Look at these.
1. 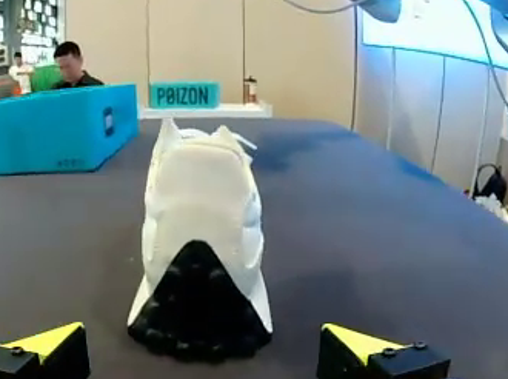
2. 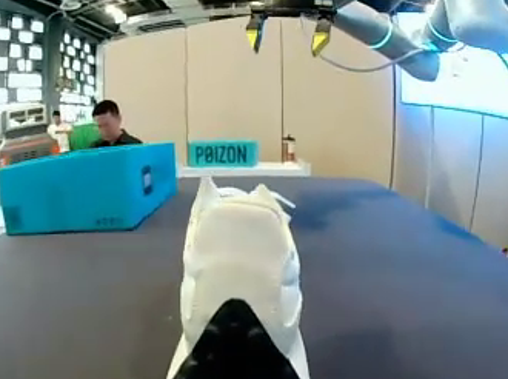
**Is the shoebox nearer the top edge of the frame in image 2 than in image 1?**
no

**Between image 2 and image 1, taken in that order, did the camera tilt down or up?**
down

